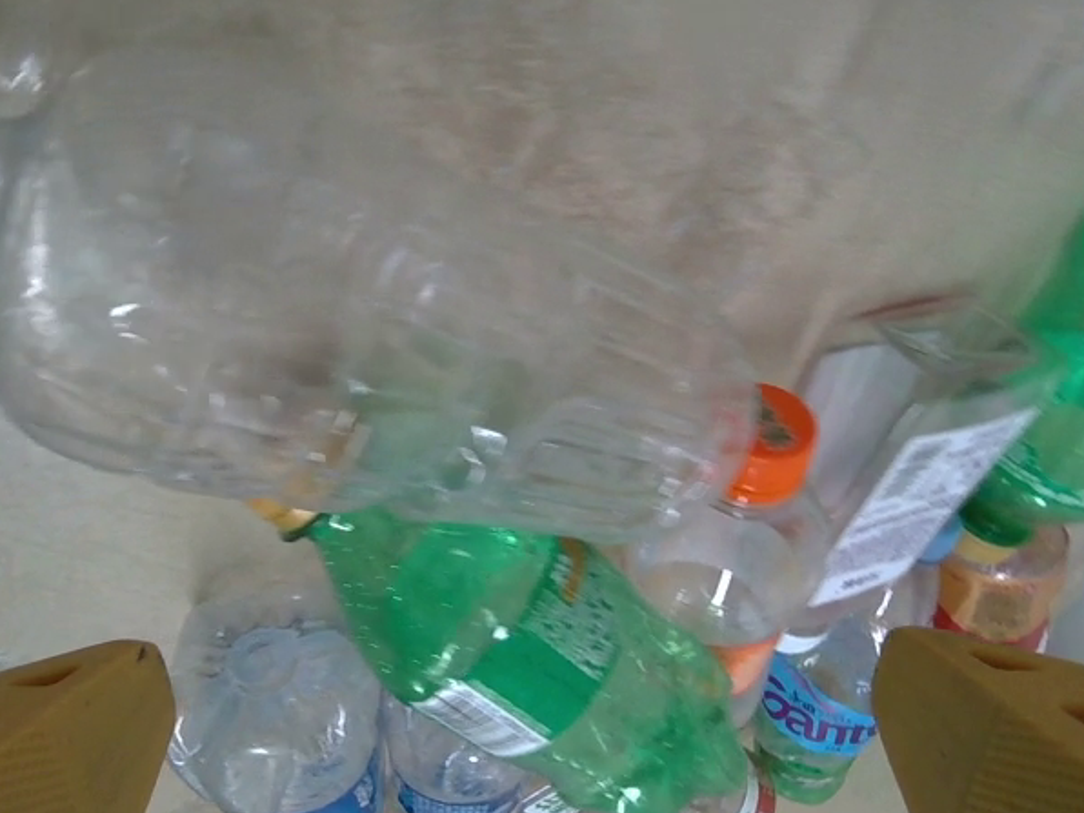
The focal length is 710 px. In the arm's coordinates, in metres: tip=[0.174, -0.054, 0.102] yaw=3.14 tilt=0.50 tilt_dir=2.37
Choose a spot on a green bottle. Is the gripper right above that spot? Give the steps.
Green bottle: at (508, 633)
Spot straight below the gripper: (444, 494)
Error right in the image ≈ 0.011 m
Error up in the image ≈ -0.058 m
Image right, in the arm's axes = (cos(yaw), sin(yaw)) = (cos(3.14), sin(3.14)) = (-1.000, 0.002)
Image up, in the arm's axes = (-sin(yaw), cos(yaw)) = (-0.002, -1.000)
Move = error right × image right + error up × image up = 0.011 × (-1.000, 0.002) + (-0.058) × (-0.002, -1.000) = (-0.011, 0.058) m
Target = tip + move = (0.174, -0.054) + (-0.011, 0.058) = (0.163, 0.004) m
Length of the move = √((-0.011)² + 0.058²) = 0.059 m
Lined up (within 0.02 m)? 0.059 ≥ 0.02, so no
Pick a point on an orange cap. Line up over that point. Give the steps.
Orange cap: at (775, 470)
Spot straight below the gripper: (444, 494)
Error right in the image ≈ 0.089 m
Error up in the image ≈ -0.049 m, after correcting for the viewing angle (in raw pixels, the point is above the landing spot)
Image right, in the arm's axes = (cos(yaw), sin(yaw)) = (cos(3.14), sin(3.14)) = (-1.000, 0.002)
Image up, in the arm's axes = (-sin(yaw), cos(yaw)) = (-0.002, -1.000)
Move = error right × image right + error up × image up = 0.089 × (-1.000, 0.002) + (-0.049) × (-0.002, -1.000) = (-0.089, 0.049) m
Target = tip + move = (0.174, -0.054) + (-0.089, 0.049) = (0.085, -0.005) m
Length of the move = √((-0.089)² + 0.049²) = 0.102 m
Already lined up (within 0.02 m)? 0.102 ≥ 0.02, so no
